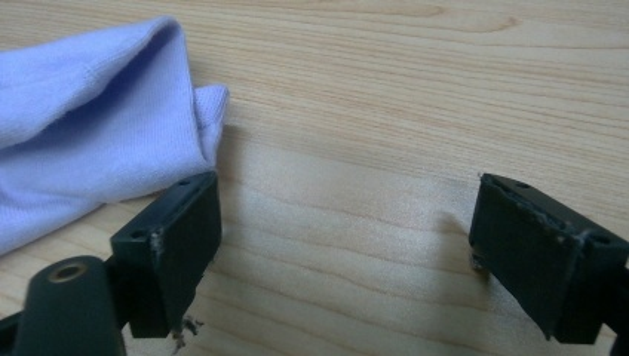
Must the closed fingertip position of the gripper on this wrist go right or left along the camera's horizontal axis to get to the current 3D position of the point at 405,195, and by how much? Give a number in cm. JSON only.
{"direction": "right", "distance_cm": 2.2}

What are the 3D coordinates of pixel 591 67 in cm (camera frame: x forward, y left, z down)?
(13.8, -11.9, -4.7)

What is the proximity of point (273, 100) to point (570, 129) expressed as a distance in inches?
4.50

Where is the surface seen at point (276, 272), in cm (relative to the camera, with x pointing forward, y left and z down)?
(9.7, 1.1, 2.8)

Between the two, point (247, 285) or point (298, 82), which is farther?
point (298, 82)

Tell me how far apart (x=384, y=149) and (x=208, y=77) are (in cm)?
7.9

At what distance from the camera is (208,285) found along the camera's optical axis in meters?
0.10

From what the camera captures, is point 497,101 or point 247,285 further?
point 497,101

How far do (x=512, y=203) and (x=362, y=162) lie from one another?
5.2 centimetres

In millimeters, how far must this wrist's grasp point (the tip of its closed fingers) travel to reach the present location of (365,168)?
14

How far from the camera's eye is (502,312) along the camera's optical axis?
9.1cm

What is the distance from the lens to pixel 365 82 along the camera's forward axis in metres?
0.13

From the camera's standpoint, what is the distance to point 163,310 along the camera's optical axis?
62 millimetres

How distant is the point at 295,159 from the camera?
0.12m

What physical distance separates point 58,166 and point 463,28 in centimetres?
17.0

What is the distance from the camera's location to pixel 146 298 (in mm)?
62

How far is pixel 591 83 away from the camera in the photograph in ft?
0.44

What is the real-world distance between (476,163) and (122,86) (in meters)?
0.12

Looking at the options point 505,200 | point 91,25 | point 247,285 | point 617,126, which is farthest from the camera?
point 91,25

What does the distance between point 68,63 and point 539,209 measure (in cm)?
14.3

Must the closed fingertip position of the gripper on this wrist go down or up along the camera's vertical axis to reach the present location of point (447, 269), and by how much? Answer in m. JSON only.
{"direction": "down", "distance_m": 0.021}

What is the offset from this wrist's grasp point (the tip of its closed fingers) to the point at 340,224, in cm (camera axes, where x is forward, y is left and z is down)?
(-0.9, 0.0, 0.9)

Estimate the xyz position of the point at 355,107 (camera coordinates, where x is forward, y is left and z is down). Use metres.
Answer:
(0.127, -0.016, -0.028)

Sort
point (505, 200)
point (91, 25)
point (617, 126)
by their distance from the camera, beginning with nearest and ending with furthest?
point (505, 200), point (617, 126), point (91, 25)

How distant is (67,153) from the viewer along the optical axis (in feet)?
0.32

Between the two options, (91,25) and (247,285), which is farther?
(91,25)

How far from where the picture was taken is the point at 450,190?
10.9 centimetres
